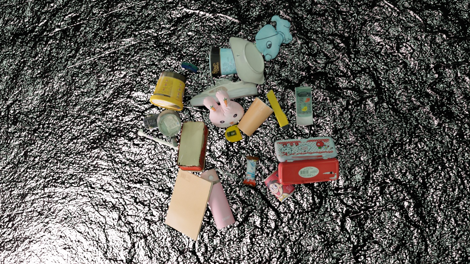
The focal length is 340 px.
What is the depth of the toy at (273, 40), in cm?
117.2
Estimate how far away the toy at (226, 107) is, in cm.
114.6
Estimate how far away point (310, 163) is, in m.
1.067
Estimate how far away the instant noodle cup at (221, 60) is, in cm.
118.6
